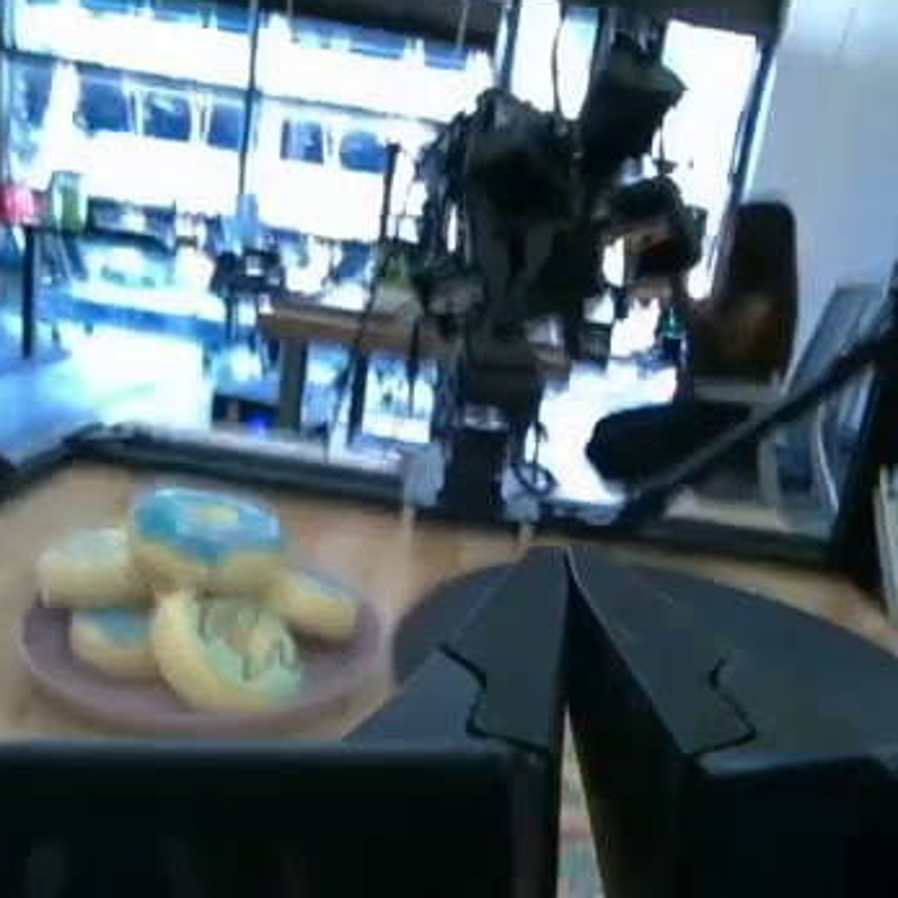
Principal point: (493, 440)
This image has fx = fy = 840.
Prompt: x, y, z in cm of the small green donut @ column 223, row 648 relative to the camera (x right, y down, z forward)?
Response: -13.0, 10.0, 40.2

